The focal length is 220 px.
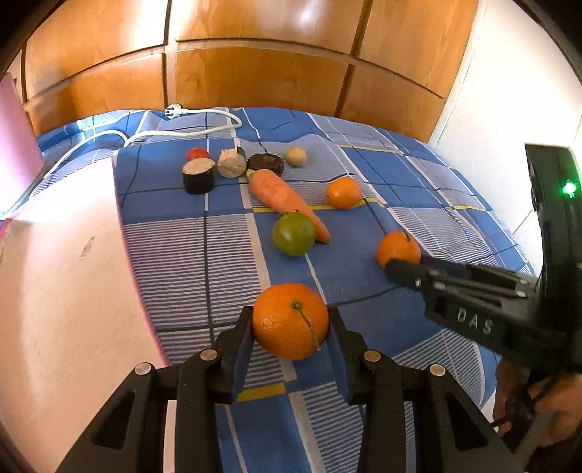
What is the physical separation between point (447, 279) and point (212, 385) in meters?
0.129

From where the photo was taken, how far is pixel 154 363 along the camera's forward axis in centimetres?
10.3

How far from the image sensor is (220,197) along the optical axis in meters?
0.212

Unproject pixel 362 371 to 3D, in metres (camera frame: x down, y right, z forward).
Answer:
(0.043, 0.027, 0.071)

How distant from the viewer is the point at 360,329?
0.144m

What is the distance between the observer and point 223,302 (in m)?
0.142

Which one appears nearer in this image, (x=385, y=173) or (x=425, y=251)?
(x=425, y=251)

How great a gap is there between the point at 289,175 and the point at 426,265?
7.07 inches

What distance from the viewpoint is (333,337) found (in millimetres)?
94

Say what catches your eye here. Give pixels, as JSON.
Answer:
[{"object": "pink box", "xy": [66, 273]}]

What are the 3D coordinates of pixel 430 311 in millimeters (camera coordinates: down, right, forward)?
(30, 72, 94)

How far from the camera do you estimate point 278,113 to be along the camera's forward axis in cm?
36.9

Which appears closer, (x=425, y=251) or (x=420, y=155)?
(x=425, y=251)

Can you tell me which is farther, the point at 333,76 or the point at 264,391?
the point at 333,76

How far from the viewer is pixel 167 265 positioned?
0.151m

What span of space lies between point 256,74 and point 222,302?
0.435 metres

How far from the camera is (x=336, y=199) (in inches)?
8.56

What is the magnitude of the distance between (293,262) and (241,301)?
52mm
